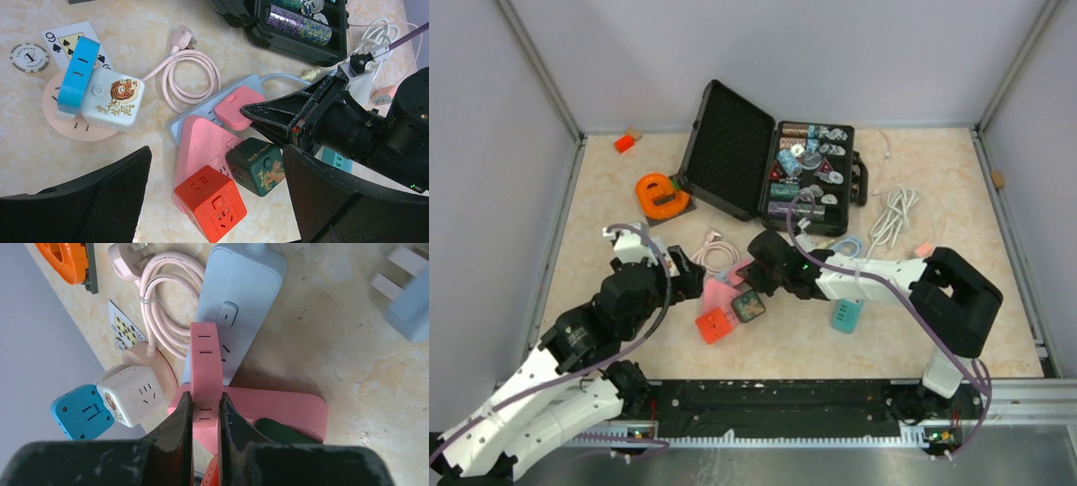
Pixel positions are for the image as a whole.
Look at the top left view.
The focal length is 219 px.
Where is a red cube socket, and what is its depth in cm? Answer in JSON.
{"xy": [211, 202], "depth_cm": 24.4}
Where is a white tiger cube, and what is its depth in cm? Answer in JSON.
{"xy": [114, 99], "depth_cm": 23.3}
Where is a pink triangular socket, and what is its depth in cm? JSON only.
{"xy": [202, 147], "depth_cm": 29.9}
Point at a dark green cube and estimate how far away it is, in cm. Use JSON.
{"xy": [256, 166], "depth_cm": 26.8}
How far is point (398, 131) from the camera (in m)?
0.18
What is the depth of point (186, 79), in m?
0.36
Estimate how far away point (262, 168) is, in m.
0.27
